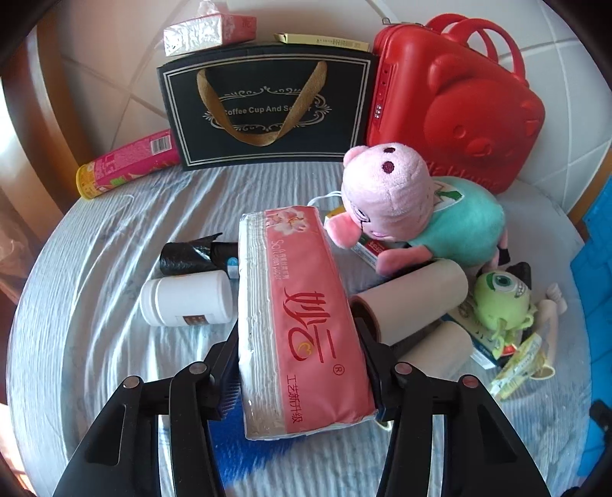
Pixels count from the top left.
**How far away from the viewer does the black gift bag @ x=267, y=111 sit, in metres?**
0.261 metres.

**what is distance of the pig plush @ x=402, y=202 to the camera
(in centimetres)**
14.7 centimetres.

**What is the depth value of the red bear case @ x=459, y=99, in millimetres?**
186 millimetres.

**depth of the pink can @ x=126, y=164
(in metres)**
0.277 metres.

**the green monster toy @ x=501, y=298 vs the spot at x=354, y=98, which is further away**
The spot at x=354, y=98.

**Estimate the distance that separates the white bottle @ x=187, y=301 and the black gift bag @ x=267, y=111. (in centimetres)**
25.0 centimetres.

